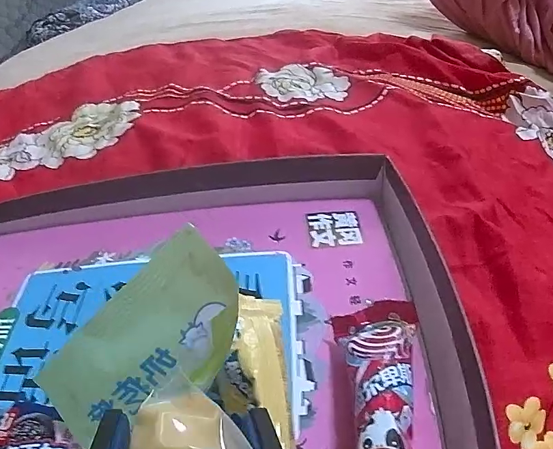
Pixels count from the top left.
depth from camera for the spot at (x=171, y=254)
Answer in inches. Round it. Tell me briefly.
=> Depth: 5 inches.
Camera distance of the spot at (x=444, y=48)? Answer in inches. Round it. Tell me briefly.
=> The depth is 17 inches.
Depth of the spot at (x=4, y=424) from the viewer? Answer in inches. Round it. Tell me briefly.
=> 5 inches.
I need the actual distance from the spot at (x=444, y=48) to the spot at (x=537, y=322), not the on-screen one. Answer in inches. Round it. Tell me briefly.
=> About 14 inches apart.
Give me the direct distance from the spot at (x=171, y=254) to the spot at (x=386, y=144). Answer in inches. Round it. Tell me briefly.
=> Approximately 10 inches.
